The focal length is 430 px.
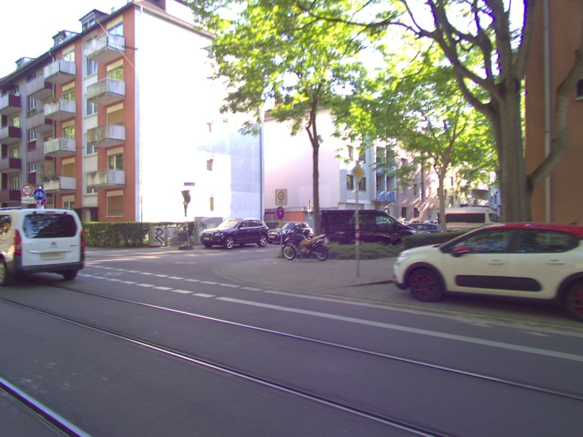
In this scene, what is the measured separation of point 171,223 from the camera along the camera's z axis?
28.1 m

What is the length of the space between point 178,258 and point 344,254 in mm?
7127

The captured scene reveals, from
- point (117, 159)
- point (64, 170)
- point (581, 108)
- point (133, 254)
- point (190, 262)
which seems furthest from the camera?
point (64, 170)

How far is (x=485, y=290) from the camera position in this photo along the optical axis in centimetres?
790

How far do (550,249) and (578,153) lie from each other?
592 cm

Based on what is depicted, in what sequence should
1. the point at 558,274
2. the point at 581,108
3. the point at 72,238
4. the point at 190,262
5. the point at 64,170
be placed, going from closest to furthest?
1. the point at 558,274
2. the point at 72,238
3. the point at 581,108
4. the point at 190,262
5. the point at 64,170

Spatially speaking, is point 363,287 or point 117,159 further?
point 117,159

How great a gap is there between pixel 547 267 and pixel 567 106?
5.73 meters

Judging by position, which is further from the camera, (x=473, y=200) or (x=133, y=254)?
(x=473, y=200)

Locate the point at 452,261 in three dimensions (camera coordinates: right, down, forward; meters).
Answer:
(2.92, 0.76, 8.20)

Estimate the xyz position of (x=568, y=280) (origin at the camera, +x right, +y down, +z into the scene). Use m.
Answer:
(4.33, 0.95, 7.24)

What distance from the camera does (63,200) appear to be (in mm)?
31673

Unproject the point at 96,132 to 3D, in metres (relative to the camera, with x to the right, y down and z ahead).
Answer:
(-12.38, -5.29, 26.40)

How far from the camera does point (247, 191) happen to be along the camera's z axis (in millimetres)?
34178

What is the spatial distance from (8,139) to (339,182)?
30.2 metres

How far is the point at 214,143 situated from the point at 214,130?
95 centimetres

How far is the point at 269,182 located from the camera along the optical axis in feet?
146

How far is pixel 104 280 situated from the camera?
36.2ft

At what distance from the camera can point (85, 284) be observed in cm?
1014

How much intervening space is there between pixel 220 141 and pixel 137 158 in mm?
7382

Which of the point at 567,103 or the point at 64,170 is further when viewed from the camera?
the point at 64,170

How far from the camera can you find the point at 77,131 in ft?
99.6

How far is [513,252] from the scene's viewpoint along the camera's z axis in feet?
25.1
